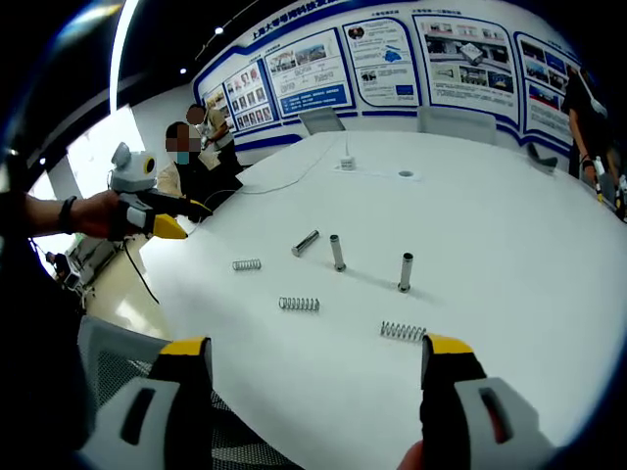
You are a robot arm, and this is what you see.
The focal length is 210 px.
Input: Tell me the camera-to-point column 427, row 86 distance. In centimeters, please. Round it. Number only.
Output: 132
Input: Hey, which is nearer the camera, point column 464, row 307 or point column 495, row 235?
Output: point column 464, row 307
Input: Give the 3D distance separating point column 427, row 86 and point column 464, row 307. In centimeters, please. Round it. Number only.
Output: 211
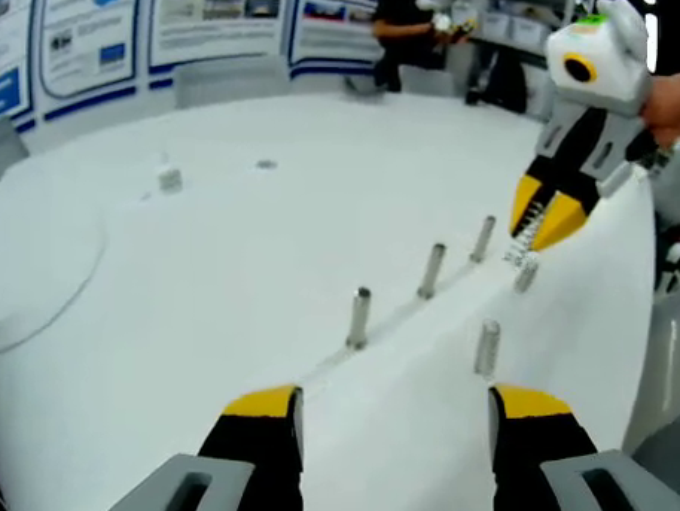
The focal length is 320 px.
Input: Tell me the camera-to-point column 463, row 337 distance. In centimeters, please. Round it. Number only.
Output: 25
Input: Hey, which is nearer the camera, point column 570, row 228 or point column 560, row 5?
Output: point column 570, row 228
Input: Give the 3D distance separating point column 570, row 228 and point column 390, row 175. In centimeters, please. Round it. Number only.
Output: 37
